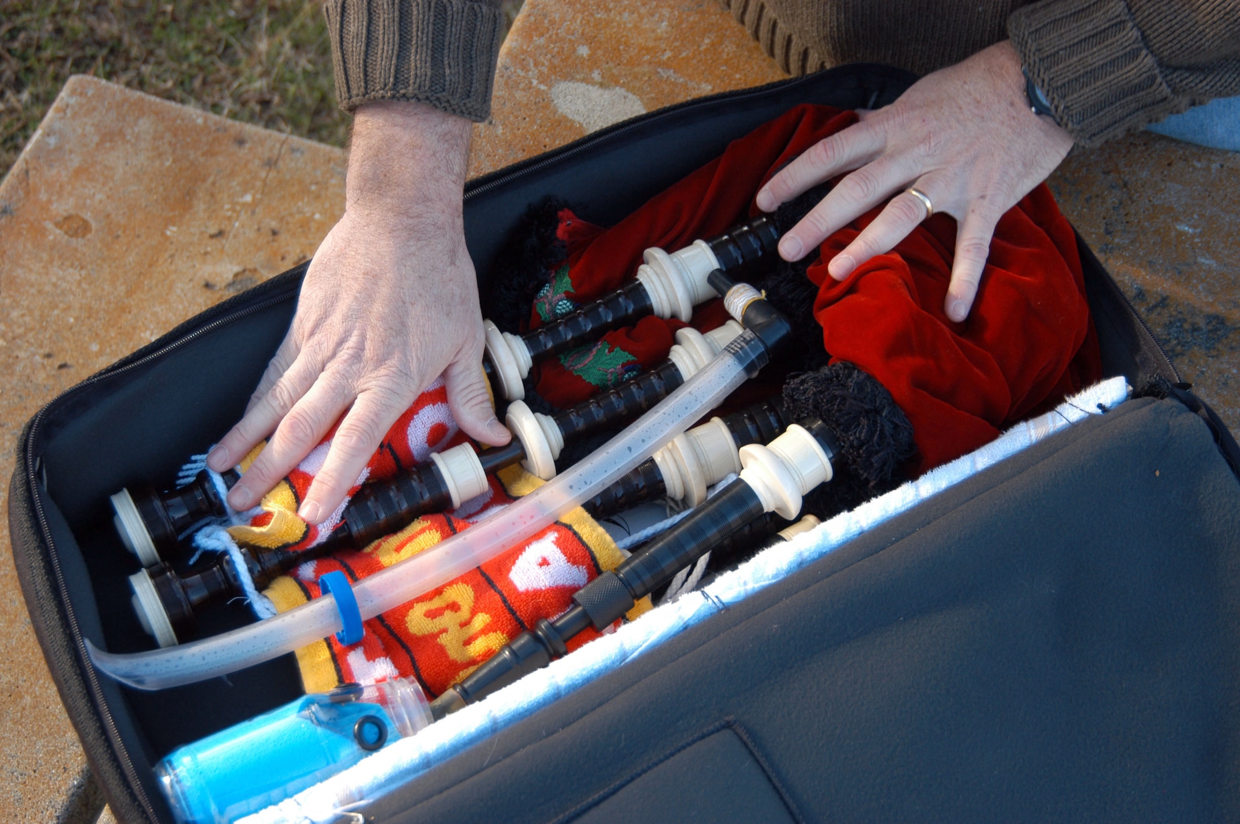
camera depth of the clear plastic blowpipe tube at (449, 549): 681 millimeters
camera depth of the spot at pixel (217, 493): 705 millimeters
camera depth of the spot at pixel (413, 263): 729 millimeters
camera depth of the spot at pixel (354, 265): 732 millimeters
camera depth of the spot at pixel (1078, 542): 592 millimeters
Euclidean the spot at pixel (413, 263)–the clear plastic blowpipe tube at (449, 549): 188 millimeters
